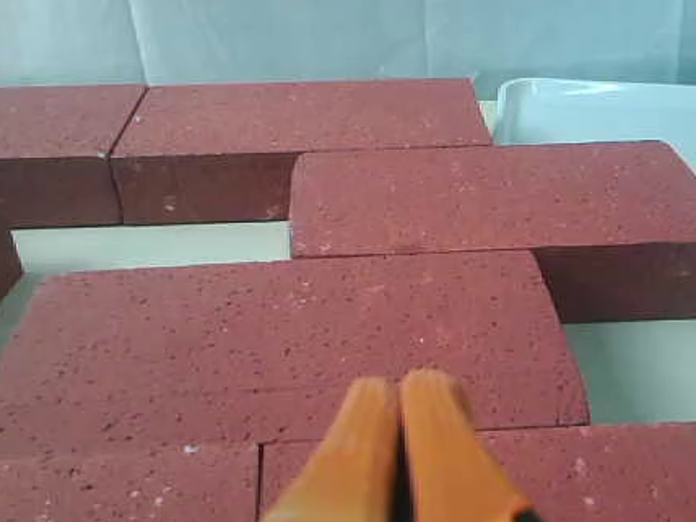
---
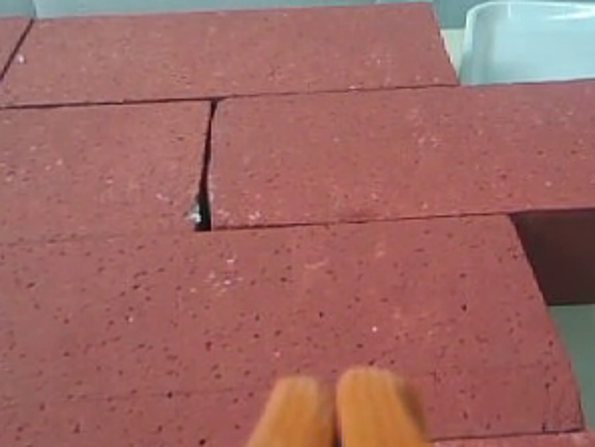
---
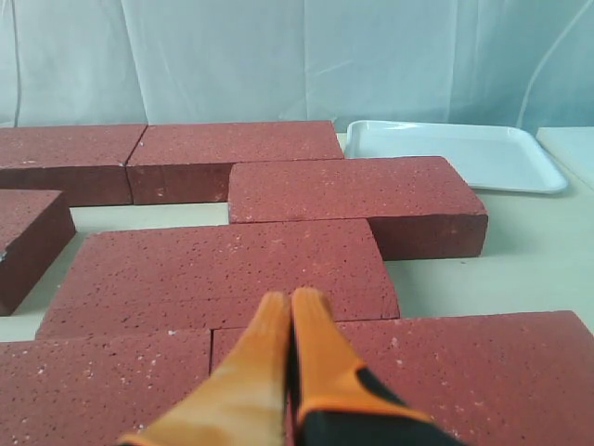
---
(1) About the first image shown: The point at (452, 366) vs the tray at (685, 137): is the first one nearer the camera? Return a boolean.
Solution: True
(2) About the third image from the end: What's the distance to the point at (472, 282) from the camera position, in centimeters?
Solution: That's 37.5 centimeters.
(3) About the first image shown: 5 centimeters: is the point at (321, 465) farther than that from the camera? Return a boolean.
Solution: True
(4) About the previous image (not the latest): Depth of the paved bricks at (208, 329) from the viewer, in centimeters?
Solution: It's roughly 34.6 centimeters from the lens.
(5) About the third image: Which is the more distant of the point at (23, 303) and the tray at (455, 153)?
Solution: The tray at (455, 153) is further.
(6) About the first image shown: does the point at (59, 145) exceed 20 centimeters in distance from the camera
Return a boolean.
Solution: True
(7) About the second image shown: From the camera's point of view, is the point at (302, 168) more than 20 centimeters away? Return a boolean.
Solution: True
